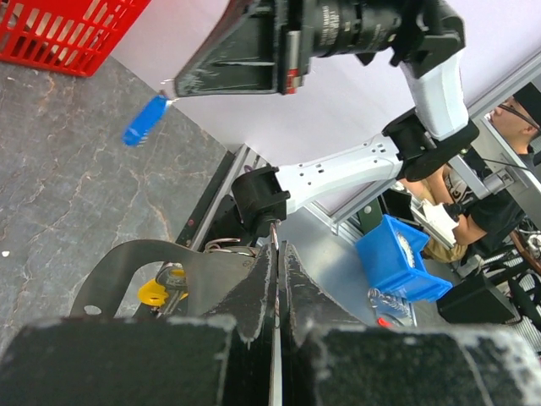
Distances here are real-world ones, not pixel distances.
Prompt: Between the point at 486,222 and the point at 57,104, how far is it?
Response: 1442 mm

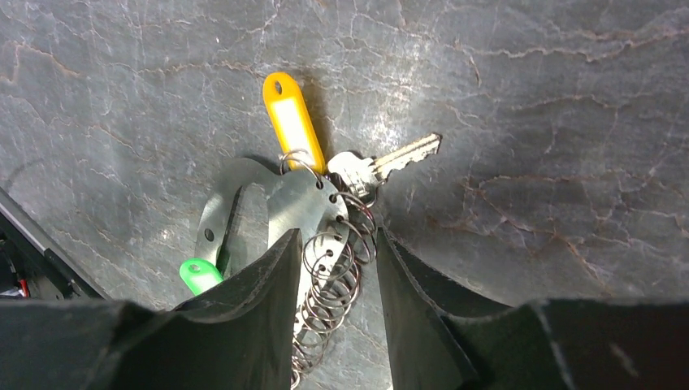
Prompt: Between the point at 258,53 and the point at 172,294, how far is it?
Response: 187 mm

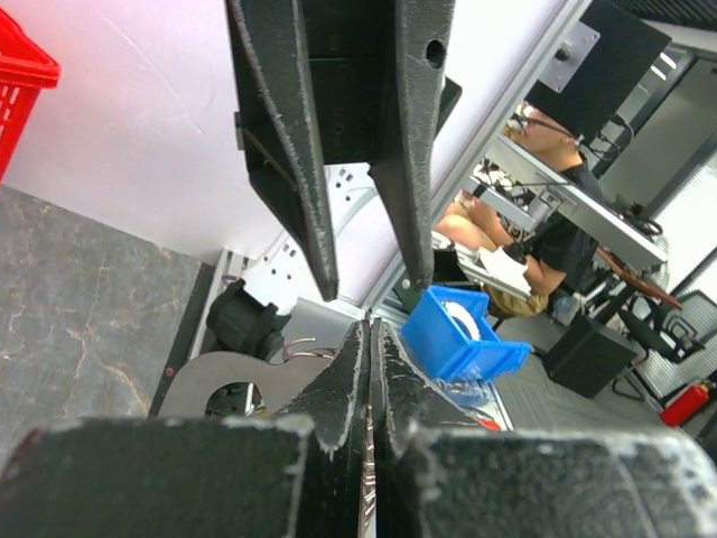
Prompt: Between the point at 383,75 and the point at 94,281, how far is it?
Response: 605 mm

